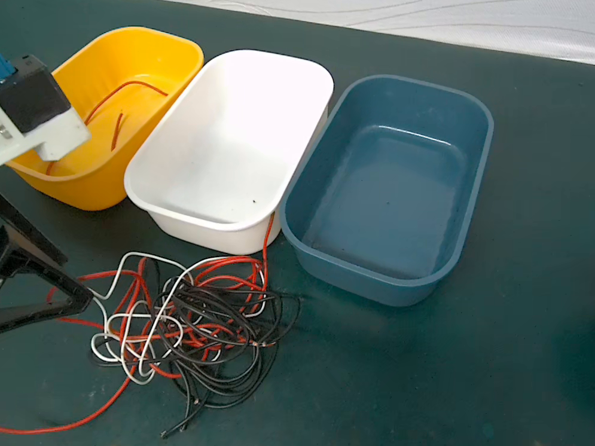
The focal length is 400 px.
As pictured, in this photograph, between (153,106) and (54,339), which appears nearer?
(54,339)

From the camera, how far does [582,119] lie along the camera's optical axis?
1.604 ft

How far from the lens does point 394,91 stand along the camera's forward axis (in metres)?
0.466

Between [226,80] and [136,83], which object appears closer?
[226,80]

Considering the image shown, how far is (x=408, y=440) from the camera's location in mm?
308

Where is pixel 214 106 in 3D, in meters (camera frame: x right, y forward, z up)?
(-0.101, 0.521, 0.136)

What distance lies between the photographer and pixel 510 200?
1.410ft

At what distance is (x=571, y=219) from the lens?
1.341 ft

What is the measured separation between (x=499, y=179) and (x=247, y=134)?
1.004 feet

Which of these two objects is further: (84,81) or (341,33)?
(341,33)

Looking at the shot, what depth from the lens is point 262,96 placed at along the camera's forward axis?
540 millimetres

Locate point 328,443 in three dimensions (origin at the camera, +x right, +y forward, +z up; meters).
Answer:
(0.026, 0.314, -0.165)

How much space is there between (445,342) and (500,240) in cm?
12.5

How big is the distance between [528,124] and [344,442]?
419 mm

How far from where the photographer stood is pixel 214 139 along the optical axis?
1.696ft

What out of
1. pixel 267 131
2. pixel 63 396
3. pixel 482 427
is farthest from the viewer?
pixel 267 131

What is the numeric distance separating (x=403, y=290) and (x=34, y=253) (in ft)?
0.833

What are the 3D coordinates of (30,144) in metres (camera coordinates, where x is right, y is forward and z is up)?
(-0.144, 0.232, 0.039)

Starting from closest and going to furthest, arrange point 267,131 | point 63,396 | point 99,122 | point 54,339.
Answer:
point 63,396 < point 54,339 < point 267,131 < point 99,122

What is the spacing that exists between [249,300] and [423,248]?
0.179 meters

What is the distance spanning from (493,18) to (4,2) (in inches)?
33.18

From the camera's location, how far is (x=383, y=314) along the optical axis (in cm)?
37.0

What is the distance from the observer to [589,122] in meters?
0.486
